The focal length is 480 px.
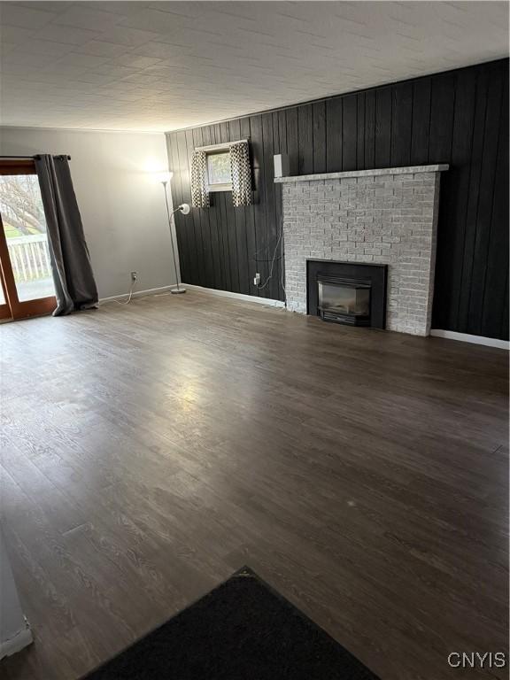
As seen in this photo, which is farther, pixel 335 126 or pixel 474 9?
pixel 335 126

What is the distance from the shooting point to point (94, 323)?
6047 mm

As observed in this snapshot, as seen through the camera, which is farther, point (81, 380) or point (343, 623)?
point (81, 380)

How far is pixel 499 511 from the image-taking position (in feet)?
7.41

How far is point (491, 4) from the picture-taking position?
2500 mm

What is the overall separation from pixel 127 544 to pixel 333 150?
4.44m

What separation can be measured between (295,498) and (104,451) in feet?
4.21

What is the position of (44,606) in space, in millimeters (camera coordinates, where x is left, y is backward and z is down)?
(827, -1883, 1046)

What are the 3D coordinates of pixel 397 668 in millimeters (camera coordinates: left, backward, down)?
(-467, -1564, 1074)

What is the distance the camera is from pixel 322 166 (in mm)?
5309

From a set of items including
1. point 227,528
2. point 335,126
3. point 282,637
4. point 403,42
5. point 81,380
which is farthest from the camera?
point 335,126

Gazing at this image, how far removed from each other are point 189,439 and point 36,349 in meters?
2.85

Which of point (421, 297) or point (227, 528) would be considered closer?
point (227, 528)

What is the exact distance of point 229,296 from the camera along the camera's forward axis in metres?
7.05

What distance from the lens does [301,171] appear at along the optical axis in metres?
5.53

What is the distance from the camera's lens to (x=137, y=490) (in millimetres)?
2580

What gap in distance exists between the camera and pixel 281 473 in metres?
2.65

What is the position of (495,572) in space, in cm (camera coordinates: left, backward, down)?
(-96, -192, 93)

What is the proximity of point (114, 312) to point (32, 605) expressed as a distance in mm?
4979

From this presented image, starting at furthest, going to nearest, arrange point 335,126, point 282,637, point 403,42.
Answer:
point 335,126 > point 403,42 > point 282,637

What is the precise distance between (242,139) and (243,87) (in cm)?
189

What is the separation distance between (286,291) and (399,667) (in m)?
4.82

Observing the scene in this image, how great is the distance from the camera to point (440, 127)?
4.29 m
